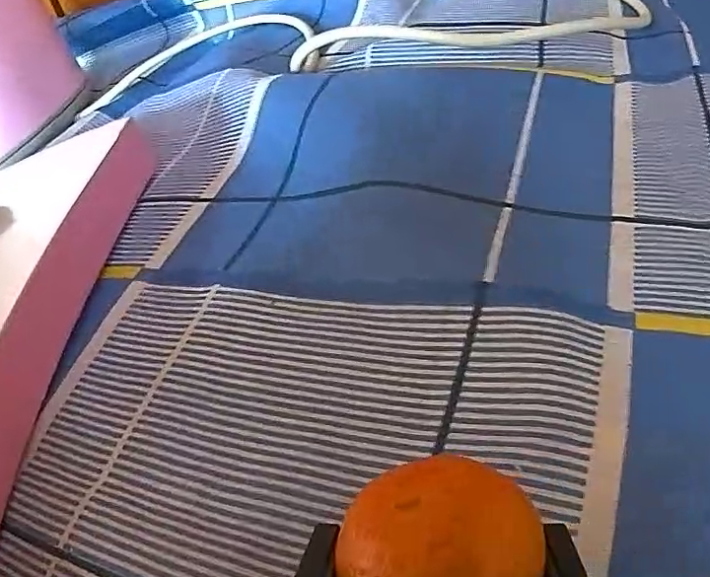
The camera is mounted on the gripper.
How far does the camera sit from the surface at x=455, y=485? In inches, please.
I'd estimate 3.9 in.
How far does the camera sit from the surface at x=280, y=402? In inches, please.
I'd estimate 6.6 in.
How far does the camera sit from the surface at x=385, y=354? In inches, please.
I'd estimate 6.7 in.
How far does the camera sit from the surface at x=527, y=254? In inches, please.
I'd estimate 7.4 in.
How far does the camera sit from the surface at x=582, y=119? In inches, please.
I'd estimate 9.4 in.
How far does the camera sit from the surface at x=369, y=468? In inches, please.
I'd estimate 5.7 in.
